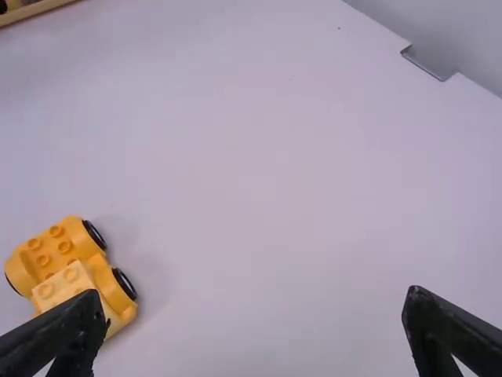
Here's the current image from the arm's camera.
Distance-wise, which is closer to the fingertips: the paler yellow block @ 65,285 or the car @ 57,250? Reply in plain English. Between the paler yellow block @ 65,285 and the car @ 57,250, the closer to the fingers is the paler yellow block.
